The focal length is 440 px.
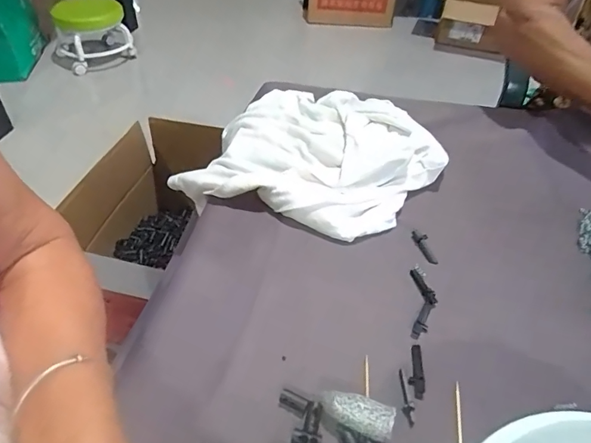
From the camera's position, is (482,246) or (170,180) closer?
(482,246)

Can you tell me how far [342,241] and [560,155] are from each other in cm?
29.5

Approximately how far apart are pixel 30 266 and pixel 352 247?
0.811ft

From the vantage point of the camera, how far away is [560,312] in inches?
13.68

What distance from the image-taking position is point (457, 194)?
1.416ft

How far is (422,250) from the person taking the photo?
38.6 centimetres

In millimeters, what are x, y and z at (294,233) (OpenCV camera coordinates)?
(-1, 10, 399)

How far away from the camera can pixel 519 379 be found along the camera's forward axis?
1.016 feet

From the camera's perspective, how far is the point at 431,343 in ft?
1.07

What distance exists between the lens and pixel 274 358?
0.31 metres

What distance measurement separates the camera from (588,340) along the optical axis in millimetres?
329

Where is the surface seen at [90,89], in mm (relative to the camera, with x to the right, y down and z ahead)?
(-862, -558, 1788)

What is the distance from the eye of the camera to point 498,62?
1697 millimetres

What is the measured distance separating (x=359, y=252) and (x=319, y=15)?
1875mm

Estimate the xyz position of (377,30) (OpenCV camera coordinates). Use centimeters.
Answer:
(38.3, -89.9, 201.7)

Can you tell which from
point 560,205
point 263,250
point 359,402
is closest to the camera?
point 359,402

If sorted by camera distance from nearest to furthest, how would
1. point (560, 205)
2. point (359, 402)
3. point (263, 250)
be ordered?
point (359, 402) < point (263, 250) < point (560, 205)

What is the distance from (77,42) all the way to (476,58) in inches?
60.32

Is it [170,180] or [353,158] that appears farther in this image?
[170,180]

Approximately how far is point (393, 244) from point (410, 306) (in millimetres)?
64

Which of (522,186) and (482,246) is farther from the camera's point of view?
(522,186)

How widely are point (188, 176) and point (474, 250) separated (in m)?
0.28

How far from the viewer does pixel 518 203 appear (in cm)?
43.4
